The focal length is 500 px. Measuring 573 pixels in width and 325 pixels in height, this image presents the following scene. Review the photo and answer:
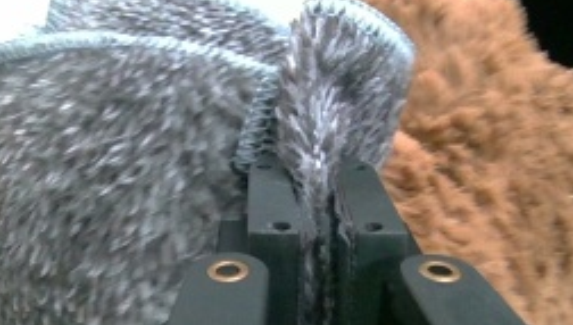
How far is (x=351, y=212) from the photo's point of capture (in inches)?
3.49

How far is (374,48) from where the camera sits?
0.378 ft

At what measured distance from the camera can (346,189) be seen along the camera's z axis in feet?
0.319

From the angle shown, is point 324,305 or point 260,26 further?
point 260,26

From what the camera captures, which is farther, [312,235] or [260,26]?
[260,26]

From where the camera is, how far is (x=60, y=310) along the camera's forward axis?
4.12 inches

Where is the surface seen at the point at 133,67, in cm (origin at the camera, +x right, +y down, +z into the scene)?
(-3.8, -2.3, 12.2)

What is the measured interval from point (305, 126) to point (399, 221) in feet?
0.095

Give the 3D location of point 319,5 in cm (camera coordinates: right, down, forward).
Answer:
(0.7, -3.4, 11.0)

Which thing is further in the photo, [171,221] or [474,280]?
[171,221]

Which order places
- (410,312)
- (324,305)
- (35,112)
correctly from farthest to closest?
(35,112) > (324,305) > (410,312)

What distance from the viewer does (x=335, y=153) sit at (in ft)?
0.349

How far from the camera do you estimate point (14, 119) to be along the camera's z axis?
12.2 centimetres

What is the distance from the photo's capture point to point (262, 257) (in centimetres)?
8.3

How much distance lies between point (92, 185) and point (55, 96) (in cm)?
2.7

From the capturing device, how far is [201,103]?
117 mm

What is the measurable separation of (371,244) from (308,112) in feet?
0.110

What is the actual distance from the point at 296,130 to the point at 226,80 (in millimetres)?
25

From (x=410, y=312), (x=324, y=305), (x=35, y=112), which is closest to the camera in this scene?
(x=410, y=312)

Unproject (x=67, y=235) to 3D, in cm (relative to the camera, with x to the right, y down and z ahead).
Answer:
(-4.9, 1.6, 10.8)

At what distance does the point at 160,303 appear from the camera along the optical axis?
0.105m

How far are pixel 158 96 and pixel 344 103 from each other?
44mm

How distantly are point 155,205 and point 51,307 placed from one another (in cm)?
3.2
